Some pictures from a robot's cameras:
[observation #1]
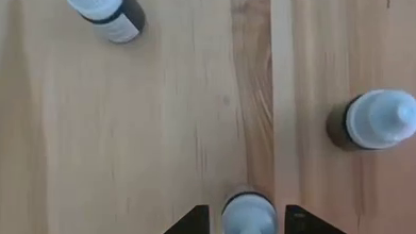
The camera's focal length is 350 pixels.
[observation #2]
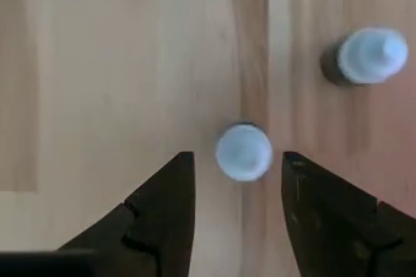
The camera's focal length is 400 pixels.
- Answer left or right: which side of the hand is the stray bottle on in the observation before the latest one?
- right
